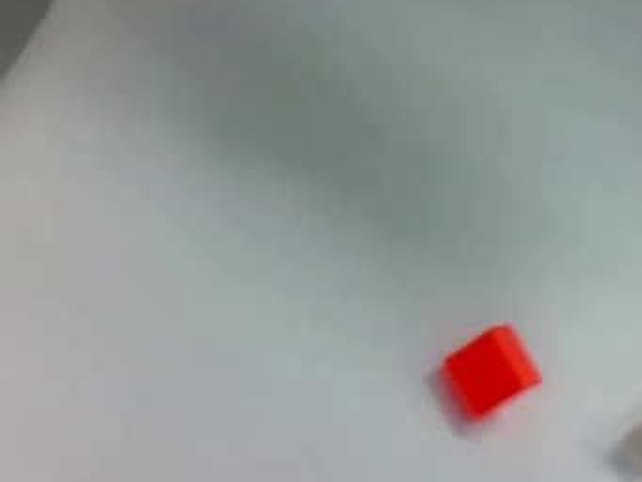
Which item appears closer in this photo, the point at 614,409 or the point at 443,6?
the point at 614,409

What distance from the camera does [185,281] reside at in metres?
0.254

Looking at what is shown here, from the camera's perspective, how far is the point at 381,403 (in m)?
0.252

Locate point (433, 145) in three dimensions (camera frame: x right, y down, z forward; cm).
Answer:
(2.8, -2.4, 28.4)

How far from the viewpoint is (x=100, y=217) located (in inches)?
10.08

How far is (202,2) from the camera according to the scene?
286 mm

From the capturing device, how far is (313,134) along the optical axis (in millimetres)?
277

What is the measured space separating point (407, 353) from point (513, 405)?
2.7 cm

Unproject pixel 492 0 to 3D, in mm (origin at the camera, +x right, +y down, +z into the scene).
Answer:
(46, -65, 308)

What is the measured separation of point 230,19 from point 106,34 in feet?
0.100

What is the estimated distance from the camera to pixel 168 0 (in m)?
0.284

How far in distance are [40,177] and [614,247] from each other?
0.452 ft

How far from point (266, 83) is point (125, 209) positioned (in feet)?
0.160

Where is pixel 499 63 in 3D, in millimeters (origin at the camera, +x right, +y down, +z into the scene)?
(47, -47, 300)

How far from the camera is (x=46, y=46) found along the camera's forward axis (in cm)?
27.1

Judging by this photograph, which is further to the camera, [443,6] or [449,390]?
[443,6]

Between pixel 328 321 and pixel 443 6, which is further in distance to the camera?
pixel 443 6

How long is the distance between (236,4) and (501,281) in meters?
0.095

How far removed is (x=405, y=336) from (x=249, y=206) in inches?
1.84

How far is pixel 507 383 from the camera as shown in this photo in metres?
0.246

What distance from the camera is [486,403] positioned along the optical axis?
24.9 cm
